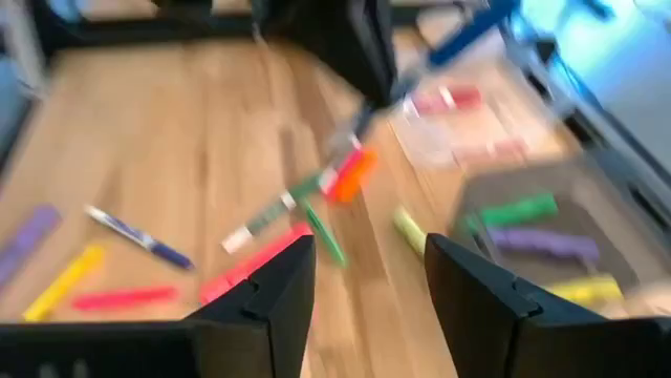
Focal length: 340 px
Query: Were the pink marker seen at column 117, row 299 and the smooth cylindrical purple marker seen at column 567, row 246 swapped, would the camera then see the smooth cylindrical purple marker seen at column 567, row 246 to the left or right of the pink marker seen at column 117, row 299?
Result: left
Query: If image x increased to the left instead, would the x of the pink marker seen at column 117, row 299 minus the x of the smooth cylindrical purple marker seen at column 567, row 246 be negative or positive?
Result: positive
